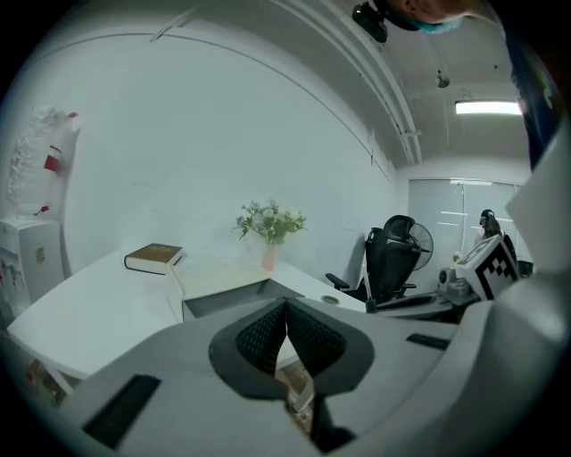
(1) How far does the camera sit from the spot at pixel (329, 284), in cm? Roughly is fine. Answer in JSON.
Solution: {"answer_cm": 119}
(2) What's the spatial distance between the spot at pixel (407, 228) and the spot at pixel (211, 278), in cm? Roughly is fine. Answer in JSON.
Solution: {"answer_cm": 116}
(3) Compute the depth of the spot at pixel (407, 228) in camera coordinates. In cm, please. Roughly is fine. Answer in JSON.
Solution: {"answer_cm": 77}
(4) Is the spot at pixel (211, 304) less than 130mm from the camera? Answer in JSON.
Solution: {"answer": false}
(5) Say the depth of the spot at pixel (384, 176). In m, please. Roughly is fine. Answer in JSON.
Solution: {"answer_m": 1.91}
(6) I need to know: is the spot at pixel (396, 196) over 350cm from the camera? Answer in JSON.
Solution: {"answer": false}
